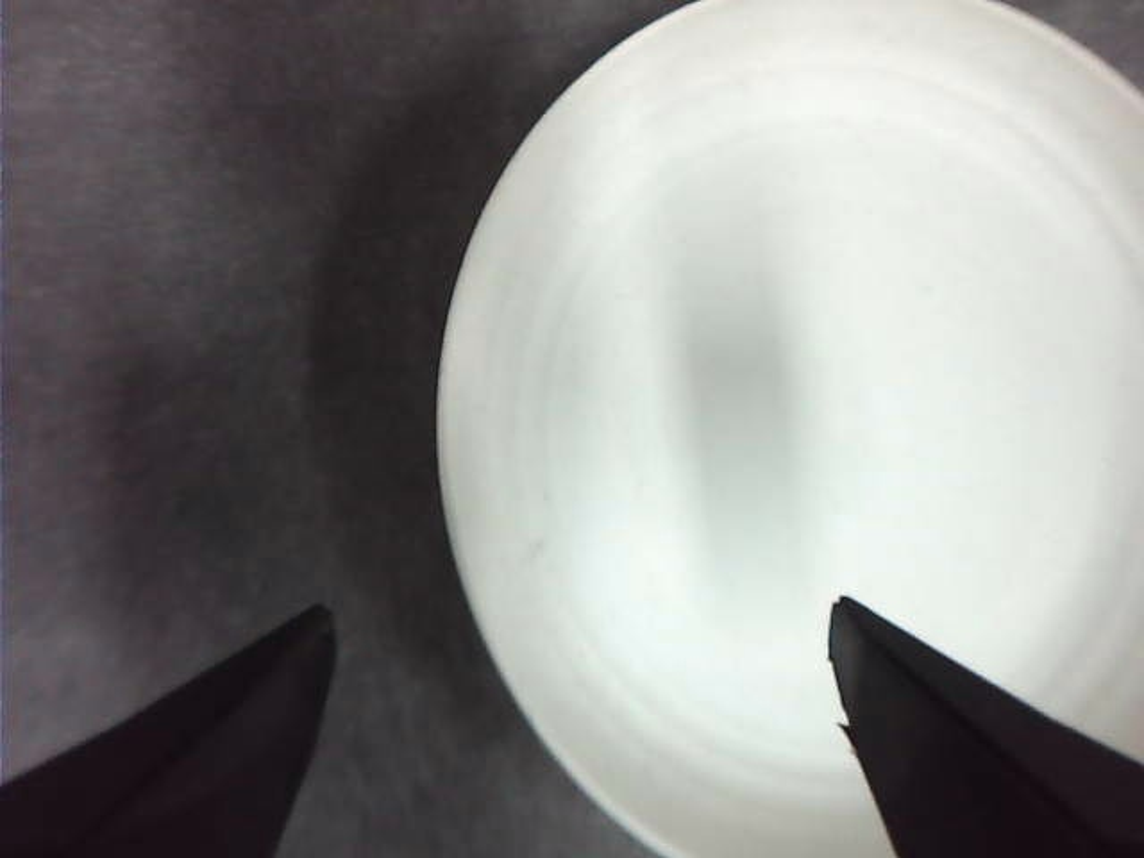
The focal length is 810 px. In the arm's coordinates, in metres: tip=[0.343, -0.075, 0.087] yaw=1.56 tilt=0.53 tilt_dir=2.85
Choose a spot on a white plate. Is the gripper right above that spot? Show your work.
White plate: pixel (796, 335)
Going straight down, the gripper lands at: (552, 603)
Gap right in the picture ≈ 0.061 m
Gap up in the picture ≈ 0.064 m
Picture right, in the arm's axes = (cos(yaw), sin(yaw)) = (cos(1.56), sin(1.56)) = (0.011, 1.000)
Picture up, in the arm's axes = (-sin(yaw), cos(yaw)) = (-1.000, 0.011)
Move = gap right · picture right + gap up · picture up = 0.061 · (0.011, 1.000) + 0.064 · (-1.000, 0.011) = (-0.063, 0.062) m
Target = tip + move = (0.343, -0.075) + (-0.063, 0.062) = (0.280, -0.013) m
Distance to move = √((-0.063)² + 0.062²) = 0.088 m
Lined up (within 0.02 m)? 0.088 ≥ 0.02, so no
